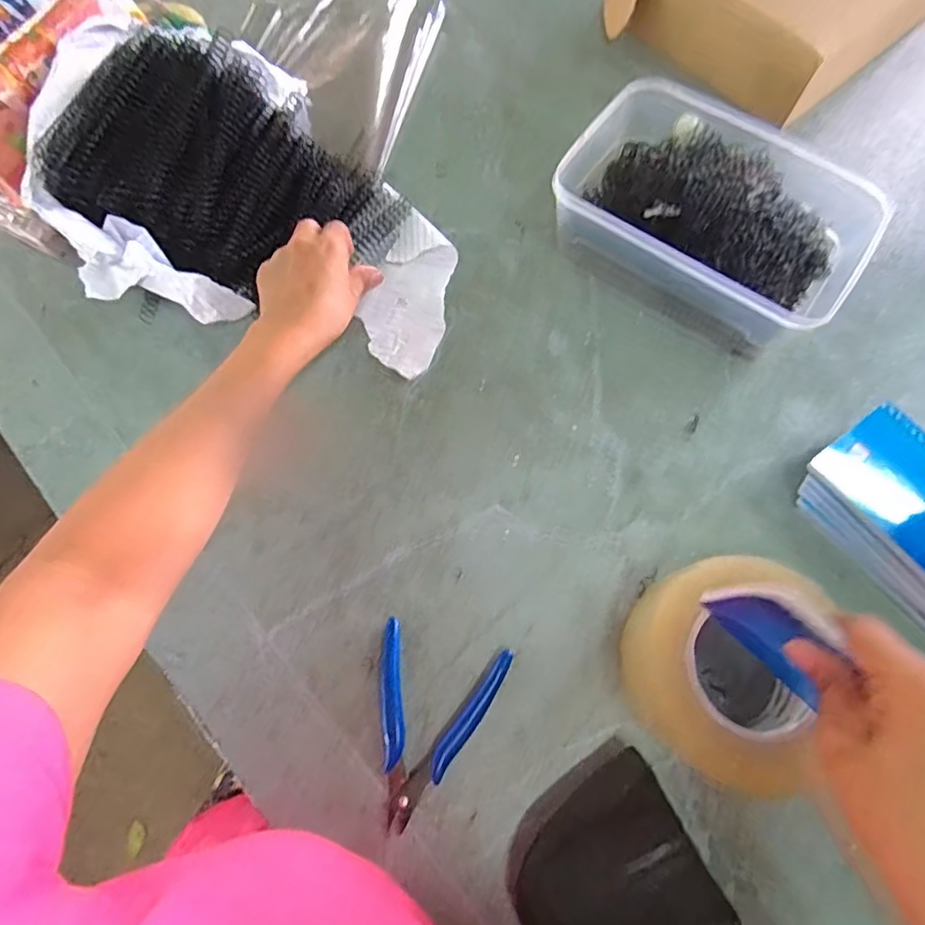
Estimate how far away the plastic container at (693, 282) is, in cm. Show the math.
Edges: (581, 132), (853, 289)
Physical size across the line of sight ≈ 26.4 cm
Apparent size = √((853 − 581)² + (289 − 132)²) = 314 px
Focal length ≈ 560 px
Distance = focal length × physical size / apparent size = 560 × 26.4 / 314 = 47.1 cm
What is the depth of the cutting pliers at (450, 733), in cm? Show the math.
Edges: (507, 648), (389, 833)
Physical size across the line of sight ≈ 14.1 cm
Apparent size = √((507 − 389)² + (833 − 648)²) = 219 px
Distance = focal length × physical size / apparent size = 560 × 14.1 / 219 = 36.1 cm
